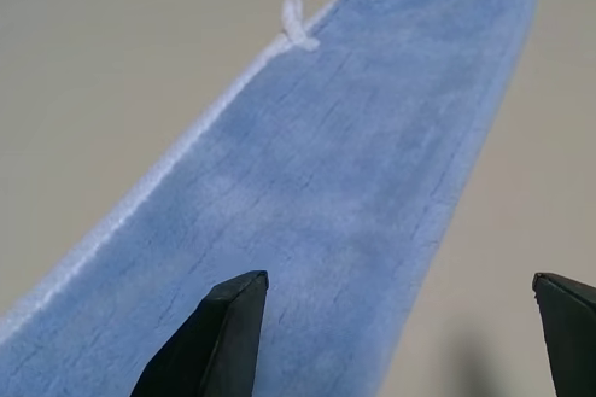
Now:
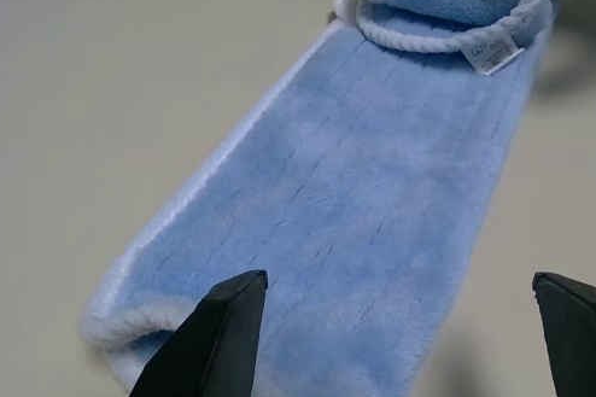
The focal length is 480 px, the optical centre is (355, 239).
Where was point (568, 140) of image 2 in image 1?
[547, 173]
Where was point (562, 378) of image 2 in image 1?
on the gripper
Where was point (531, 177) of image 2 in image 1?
[501, 220]
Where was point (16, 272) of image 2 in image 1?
out of view
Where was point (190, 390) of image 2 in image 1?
on the gripper
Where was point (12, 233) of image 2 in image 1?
out of view
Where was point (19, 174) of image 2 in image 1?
out of view
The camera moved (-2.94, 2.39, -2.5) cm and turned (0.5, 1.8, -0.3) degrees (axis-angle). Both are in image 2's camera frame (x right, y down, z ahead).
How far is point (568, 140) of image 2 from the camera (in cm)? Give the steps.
Same point in image 1: (547, 173)
Lens distortion: small
Without the rotation = (547, 173) rotated by (-0.5, -1.8, 0.3) degrees = (530, 179)
Disparity in y = 179 − 140 = 39 px
Pixels from centre = 179 − 239 = -60 px
Depth = (focal length × move down − pixels from centre × move ahead) ÷ disparity = (480 × 2.39 − (-60) × (-2.5)) ÷ 39 = (1147.2 − 150) ÷ 39 = 997.2 ÷ 39 = 25.6 cm
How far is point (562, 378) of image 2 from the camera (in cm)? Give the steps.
Same point in image 1: it moves with the camera, so can't triangulate
Estimated depth ≈ 10.6 cm
